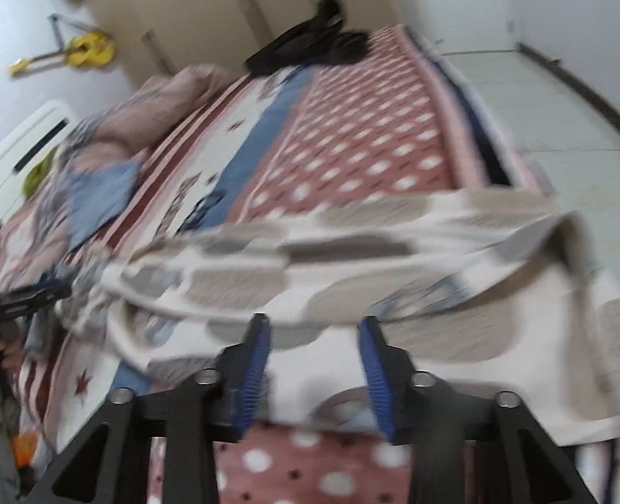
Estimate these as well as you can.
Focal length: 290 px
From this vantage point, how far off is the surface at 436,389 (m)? It's 0.07 metres away.
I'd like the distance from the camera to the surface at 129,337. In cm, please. Depth: 25 centimetres.
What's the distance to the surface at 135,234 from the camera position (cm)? The camera is 49 centimetres from the surface at 135,234.
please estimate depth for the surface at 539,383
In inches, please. Looks like 4 inches.
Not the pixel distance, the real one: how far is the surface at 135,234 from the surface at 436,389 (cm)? Roughly 56 centimetres in a straight line.
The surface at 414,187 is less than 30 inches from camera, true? yep
